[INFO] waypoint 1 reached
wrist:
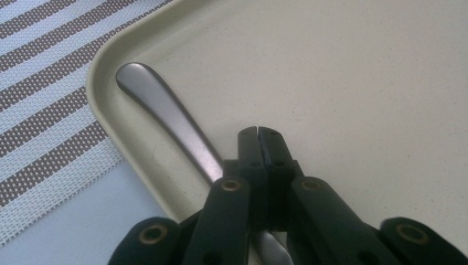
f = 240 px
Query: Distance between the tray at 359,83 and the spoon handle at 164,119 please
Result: Looks like 10.6cm.
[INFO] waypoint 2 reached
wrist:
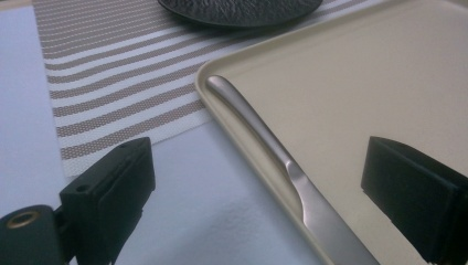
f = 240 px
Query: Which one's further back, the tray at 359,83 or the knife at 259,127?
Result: The tray is the more distant one.
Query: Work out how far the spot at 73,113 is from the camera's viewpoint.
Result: The camera is 19.2cm from the spot at 73,113.
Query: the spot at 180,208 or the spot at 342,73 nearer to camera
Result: Closer: the spot at 180,208
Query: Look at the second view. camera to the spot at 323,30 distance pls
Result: 26.6cm or so.
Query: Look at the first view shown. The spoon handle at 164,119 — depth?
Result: 11.9cm or so.
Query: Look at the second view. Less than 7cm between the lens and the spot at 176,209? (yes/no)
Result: no
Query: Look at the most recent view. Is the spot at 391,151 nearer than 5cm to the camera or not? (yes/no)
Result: no
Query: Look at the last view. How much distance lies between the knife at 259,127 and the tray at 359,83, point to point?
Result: Best guess: 11.1cm.
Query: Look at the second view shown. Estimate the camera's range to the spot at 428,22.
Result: 29.5cm, roughly.
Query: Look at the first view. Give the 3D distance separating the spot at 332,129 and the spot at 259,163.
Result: 6.2cm or so.
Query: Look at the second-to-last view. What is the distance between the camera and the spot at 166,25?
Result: It's roughly 13.4cm from the lens.
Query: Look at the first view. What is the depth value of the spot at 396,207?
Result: The depth is 11.2cm.
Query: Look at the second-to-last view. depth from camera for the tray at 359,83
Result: Around 13.2cm.
